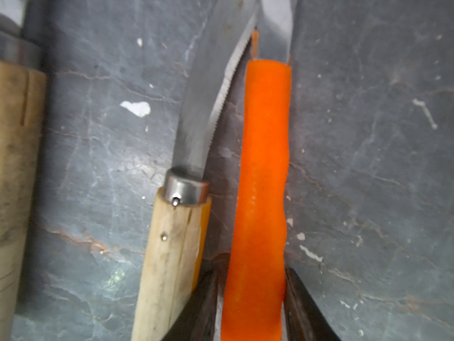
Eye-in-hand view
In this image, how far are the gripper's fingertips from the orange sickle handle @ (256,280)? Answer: 2.0 centimeters
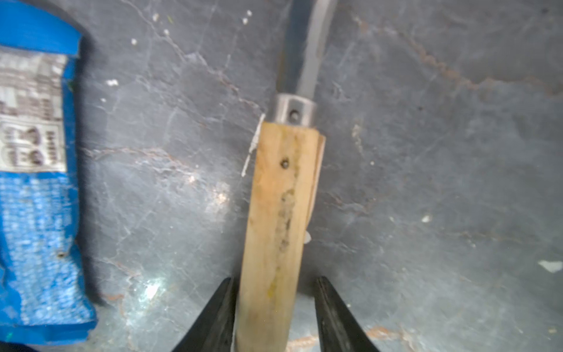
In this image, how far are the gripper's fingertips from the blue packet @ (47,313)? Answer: 10.2 centimeters
